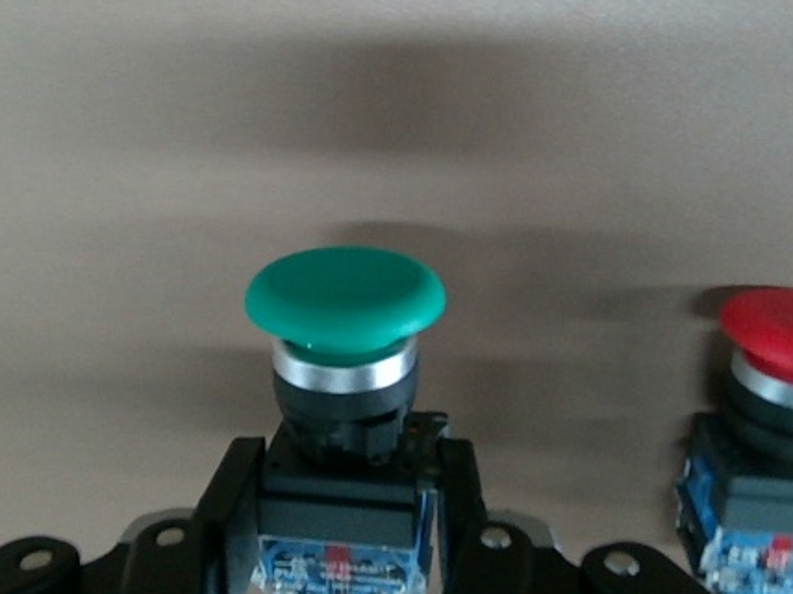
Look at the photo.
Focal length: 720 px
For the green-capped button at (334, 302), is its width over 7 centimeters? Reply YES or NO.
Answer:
NO
